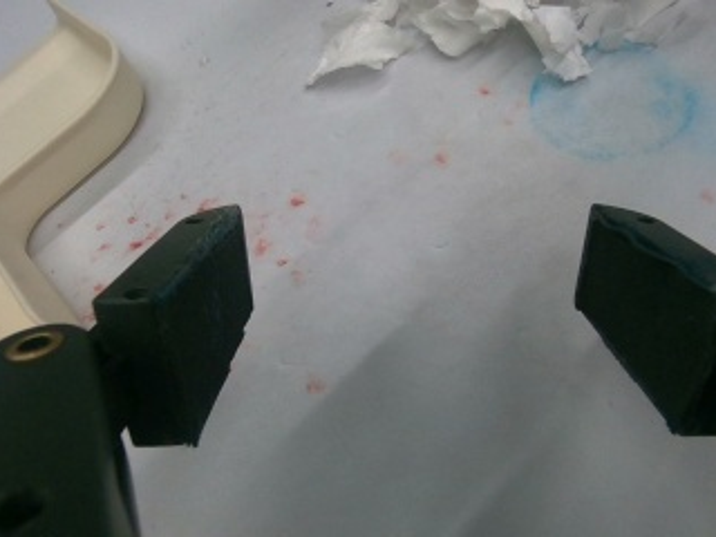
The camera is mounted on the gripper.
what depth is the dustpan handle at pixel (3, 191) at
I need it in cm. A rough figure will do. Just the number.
16
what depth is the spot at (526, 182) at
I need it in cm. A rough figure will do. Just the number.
13
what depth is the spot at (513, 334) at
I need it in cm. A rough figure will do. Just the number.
11
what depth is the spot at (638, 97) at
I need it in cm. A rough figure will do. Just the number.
14
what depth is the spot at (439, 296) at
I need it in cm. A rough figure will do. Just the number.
12
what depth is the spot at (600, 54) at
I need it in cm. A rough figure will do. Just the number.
15
